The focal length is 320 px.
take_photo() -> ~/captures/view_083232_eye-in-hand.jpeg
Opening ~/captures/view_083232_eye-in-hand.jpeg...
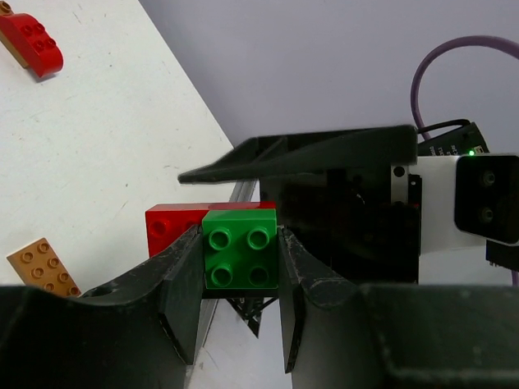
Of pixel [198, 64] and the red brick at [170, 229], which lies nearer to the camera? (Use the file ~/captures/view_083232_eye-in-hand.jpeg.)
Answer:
red brick at [170, 229]
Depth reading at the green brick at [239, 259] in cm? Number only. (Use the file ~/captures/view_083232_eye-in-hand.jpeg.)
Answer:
13.8
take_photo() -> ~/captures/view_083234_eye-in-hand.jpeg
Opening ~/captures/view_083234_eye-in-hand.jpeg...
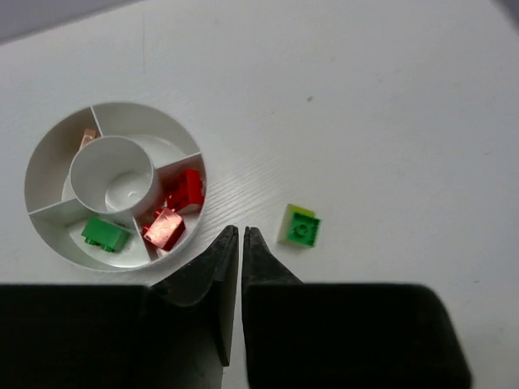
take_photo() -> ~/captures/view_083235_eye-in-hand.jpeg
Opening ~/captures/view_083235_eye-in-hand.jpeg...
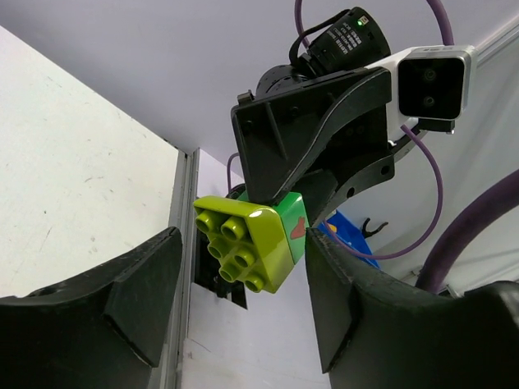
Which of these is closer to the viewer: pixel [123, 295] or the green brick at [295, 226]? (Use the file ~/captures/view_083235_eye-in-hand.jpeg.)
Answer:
pixel [123, 295]
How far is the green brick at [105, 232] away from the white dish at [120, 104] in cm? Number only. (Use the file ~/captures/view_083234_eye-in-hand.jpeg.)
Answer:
11.3
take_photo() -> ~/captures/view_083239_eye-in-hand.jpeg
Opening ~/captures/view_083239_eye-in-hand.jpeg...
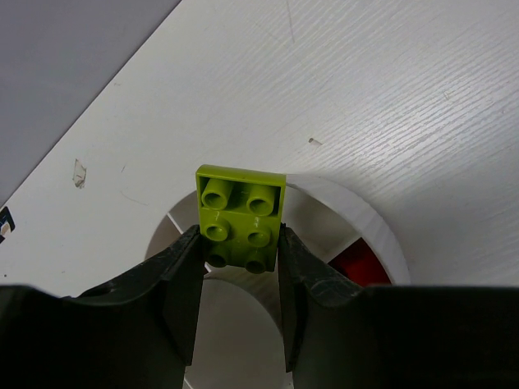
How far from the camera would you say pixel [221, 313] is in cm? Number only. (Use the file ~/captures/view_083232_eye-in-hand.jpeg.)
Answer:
49.3
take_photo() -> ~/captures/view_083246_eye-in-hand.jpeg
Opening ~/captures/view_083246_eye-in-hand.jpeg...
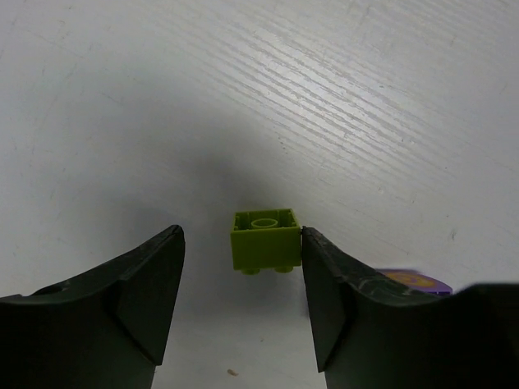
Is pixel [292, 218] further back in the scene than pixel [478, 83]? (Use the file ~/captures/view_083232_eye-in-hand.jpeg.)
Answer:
No.
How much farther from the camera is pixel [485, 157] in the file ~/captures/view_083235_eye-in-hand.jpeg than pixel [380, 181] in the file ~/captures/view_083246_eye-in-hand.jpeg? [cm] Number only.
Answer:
84.8
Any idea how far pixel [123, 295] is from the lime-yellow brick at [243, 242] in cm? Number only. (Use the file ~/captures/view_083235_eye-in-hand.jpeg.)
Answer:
6.4
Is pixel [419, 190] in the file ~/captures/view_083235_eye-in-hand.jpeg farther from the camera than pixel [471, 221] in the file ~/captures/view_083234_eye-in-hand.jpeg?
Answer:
Yes.
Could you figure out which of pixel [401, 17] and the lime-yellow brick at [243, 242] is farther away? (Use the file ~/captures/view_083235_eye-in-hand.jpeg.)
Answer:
pixel [401, 17]
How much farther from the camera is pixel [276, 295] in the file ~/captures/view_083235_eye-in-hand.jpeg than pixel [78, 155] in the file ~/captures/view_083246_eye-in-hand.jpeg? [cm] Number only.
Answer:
48.8
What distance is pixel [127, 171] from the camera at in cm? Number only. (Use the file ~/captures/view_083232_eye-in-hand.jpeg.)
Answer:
42.1
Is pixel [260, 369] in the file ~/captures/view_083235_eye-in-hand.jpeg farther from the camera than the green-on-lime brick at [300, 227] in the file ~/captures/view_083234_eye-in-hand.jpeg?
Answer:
Yes.
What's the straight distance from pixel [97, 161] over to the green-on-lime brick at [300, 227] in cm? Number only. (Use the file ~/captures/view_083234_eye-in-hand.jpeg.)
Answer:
20.7
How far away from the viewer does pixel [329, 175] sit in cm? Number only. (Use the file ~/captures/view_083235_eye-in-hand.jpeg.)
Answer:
21.9
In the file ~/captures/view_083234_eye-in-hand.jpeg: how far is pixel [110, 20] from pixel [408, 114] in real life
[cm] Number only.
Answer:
40.8
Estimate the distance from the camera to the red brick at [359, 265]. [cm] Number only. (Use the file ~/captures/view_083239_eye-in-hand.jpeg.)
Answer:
14.3
